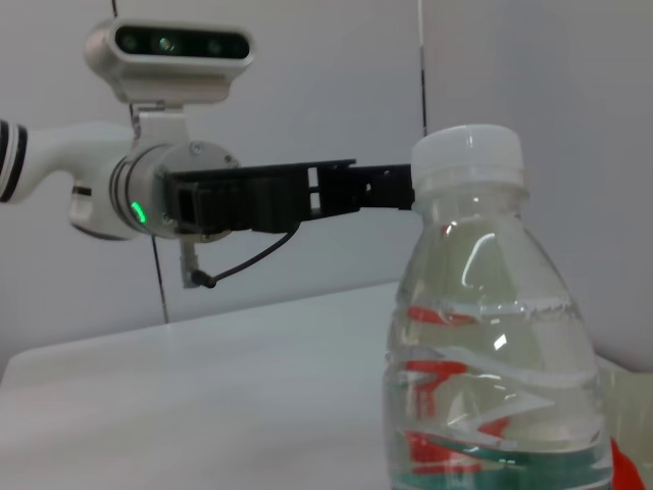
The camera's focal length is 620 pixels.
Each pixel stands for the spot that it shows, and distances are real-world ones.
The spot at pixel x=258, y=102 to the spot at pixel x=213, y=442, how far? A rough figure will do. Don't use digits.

Four hundred sixty millimetres

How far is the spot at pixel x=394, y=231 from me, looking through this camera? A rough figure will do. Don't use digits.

Nine hundred thirty-two millimetres

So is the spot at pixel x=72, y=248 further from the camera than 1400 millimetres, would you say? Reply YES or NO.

NO

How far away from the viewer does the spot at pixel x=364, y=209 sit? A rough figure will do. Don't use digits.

Nine hundred ten millimetres

